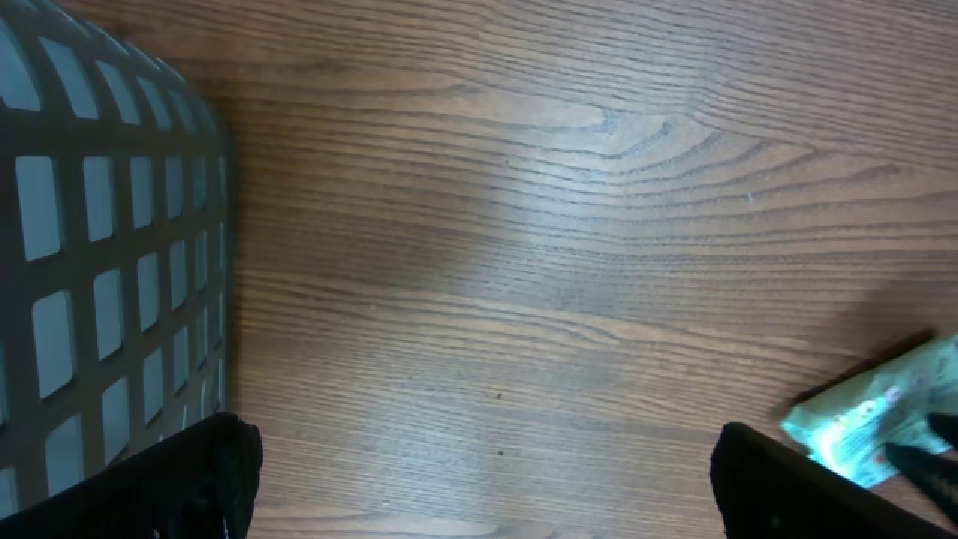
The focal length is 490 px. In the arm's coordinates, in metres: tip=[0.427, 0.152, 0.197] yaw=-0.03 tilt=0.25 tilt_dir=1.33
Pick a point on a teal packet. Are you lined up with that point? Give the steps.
Teal packet: at (870, 412)
Spot straight below the gripper: (462, 254)
Gap right in the picture ≈ 0.256 m
Gap up in the picture ≈ -0.097 m
Picture right, in the arm's axes = (cos(yaw), sin(yaw)) = (cos(-0.03), sin(-0.03)) = (1.000, -0.030)
Picture up, in the arm's axes = (-sin(yaw), cos(yaw)) = (0.030, 1.000)
Move = gap right × picture right + gap up × picture up = 0.256 × (1.000, -0.030) + (-0.097) × (0.030, 1.000) = (0.253, -0.105) m
New position = tip + move = (0.427, 0.152) + (0.253, -0.105) = (0.680, 0.047) m
Distance to move = √(0.253² + (-0.105)²) = 0.274 m
Lined up (within 0.02 m)? 0.274 ≥ 0.02, so no
